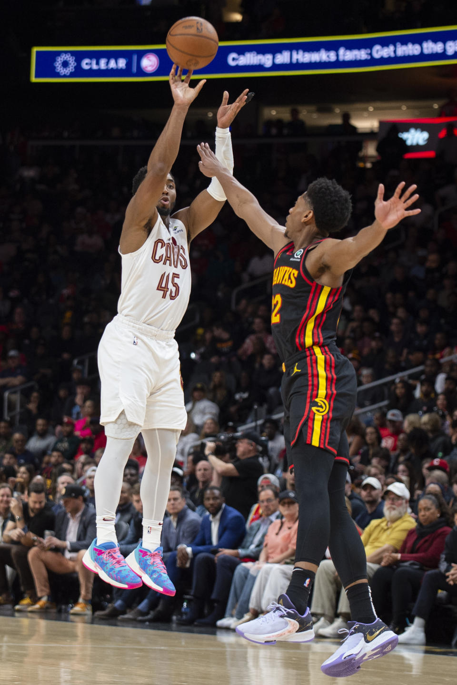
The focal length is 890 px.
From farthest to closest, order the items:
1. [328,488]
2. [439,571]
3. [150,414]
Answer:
[439,571]
[150,414]
[328,488]

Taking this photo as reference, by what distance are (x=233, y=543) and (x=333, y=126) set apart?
40.7 feet

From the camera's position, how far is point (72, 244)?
60.3ft

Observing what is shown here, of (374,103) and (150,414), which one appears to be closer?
(150,414)

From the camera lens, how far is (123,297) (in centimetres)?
503

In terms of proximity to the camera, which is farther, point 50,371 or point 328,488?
point 50,371

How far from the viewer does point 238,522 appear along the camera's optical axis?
9125 millimetres

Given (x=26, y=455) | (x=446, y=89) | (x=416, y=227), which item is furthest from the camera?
(x=446, y=89)

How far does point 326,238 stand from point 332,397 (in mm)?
839

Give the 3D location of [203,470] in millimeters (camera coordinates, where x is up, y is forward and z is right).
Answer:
(-1426, 9945, -272)

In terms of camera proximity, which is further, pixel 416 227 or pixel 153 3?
pixel 153 3

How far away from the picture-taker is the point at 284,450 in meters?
11.0

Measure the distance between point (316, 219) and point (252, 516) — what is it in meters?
5.54

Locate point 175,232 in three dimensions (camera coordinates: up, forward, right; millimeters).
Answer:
(639, 5191, -308)

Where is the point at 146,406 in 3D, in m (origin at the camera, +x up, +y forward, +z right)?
(-0.36, 5.06, -0.46)

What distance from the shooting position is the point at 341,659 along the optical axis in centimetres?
397

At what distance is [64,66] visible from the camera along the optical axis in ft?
57.2

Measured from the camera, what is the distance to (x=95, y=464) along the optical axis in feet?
35.9

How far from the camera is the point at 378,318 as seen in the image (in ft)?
44.4

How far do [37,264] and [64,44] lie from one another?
15.6ft

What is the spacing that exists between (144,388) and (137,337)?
292 mm

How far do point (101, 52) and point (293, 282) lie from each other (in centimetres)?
1443

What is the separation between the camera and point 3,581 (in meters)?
10.4
